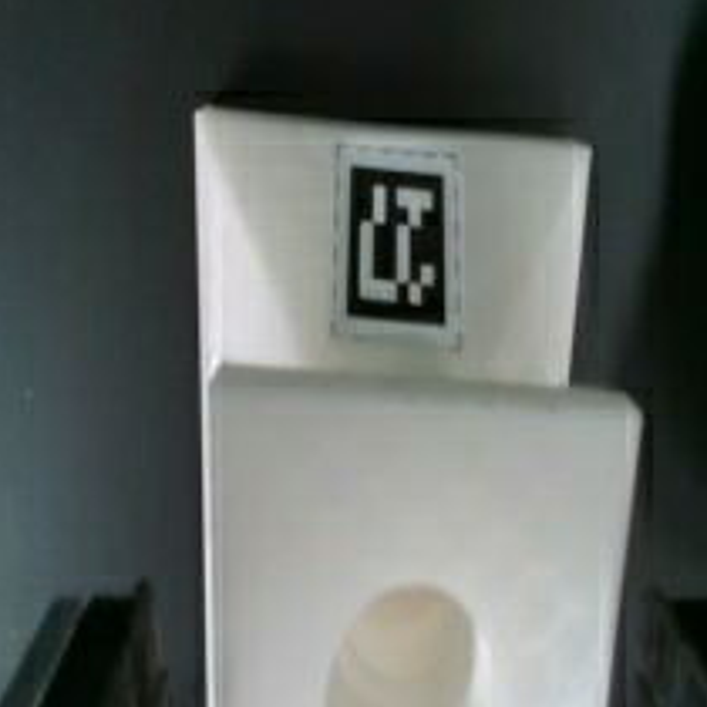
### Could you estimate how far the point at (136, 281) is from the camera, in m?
0.13 m

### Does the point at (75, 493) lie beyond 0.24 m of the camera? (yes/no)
no

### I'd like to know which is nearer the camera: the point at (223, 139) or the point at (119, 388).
the point at (223, 139)

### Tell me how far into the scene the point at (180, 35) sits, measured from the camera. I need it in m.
0.12 m

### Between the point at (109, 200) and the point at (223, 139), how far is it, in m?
0.03 m

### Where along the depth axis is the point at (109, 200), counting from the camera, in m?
0.13 m

